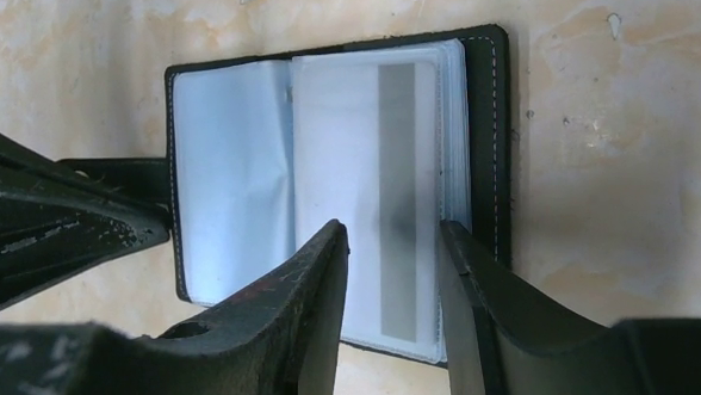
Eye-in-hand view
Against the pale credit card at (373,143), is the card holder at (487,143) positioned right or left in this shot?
Right
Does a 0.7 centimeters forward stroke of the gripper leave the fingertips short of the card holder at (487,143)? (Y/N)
Y
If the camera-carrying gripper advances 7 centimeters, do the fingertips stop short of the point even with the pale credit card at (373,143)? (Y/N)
N
